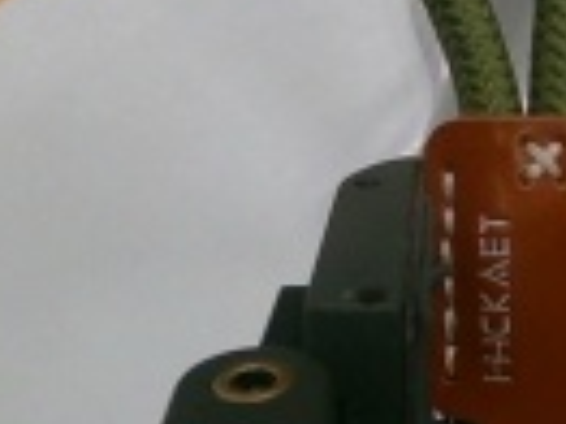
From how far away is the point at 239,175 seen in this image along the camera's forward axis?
339 mm

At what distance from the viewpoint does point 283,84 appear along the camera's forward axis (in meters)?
0.36

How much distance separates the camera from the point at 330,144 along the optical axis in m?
0.35

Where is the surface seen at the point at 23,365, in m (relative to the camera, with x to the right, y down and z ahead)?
(-0.077, 0.048, 0.309)

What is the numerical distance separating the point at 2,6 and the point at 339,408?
0.32 metres

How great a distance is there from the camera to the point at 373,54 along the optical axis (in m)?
0.36

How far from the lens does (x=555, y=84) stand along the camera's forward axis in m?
0.09

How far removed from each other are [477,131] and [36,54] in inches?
11.32

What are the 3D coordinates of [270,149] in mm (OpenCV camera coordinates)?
(-3, -22, 345)

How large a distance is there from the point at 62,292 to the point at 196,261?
4.2 centimetres

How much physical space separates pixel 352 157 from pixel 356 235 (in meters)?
0.26

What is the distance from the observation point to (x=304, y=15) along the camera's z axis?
14.55 inches

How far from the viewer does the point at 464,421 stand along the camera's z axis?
0.09 metres

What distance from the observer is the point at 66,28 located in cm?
36.0

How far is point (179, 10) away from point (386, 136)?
0.09 m

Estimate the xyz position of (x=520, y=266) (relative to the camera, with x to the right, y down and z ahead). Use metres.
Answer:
(0.023, 0.005, 0.088)

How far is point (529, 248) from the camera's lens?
0.09 m
